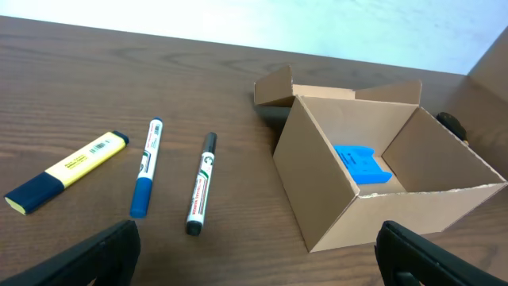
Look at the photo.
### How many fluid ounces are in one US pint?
16 fluid ounces

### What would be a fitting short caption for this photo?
Markers beside an open cardboard box

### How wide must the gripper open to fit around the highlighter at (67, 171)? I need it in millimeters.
Somewhere near 26 millimetres.

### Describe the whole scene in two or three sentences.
On a dark brown wooden surface, a yellow and dark blue item lies to the left of two white-bodied markers, one with a blue cap and one with a black cap. To the right is an open cardboard box containing a bright blue object. Dark gripper fingers poke in at the bottom edge, and a pale area is visible beyond the surface.

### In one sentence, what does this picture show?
A wooden surface holds two markers, a yellow and dark blue stick-shaped item, and an open cardboard box with a bright blue object inside.

